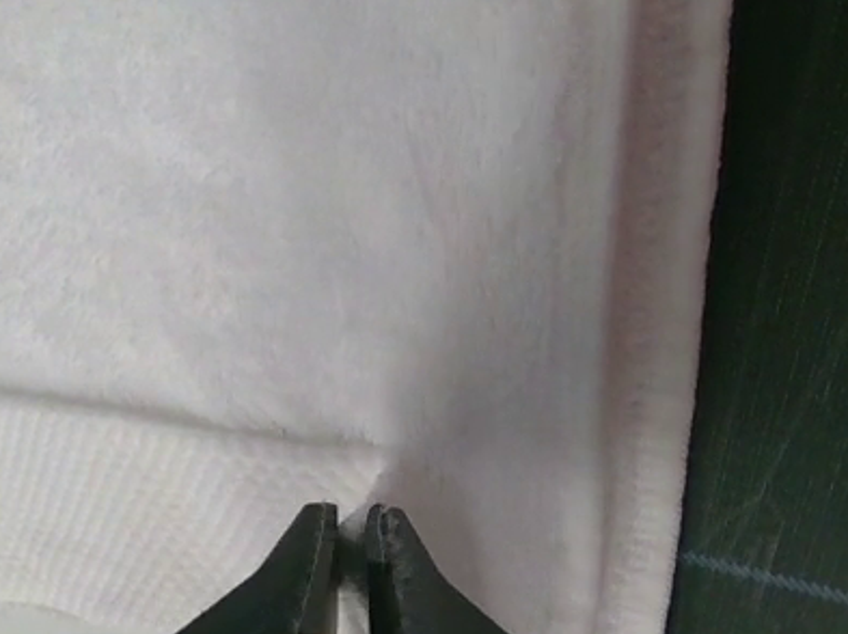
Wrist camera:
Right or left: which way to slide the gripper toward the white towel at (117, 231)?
left
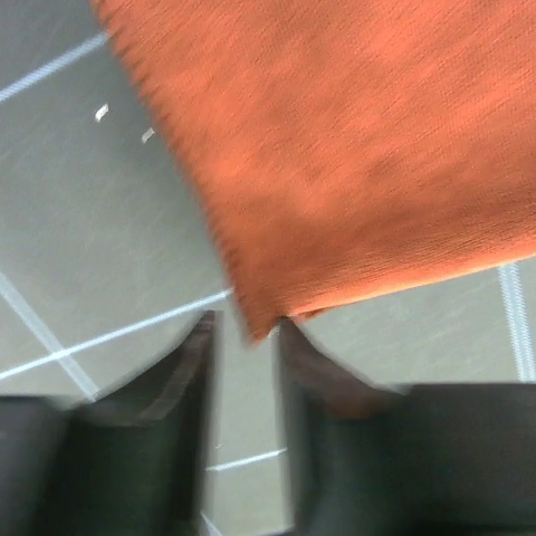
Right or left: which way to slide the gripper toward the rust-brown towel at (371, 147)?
right
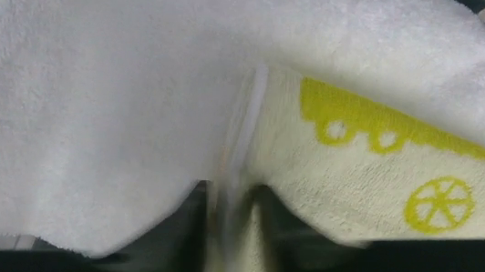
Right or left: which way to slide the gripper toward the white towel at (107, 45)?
left
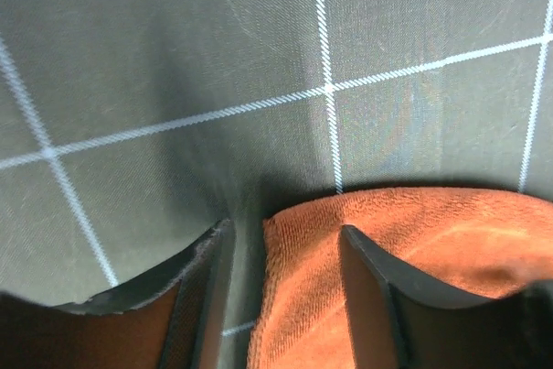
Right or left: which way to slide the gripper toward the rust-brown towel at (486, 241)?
right
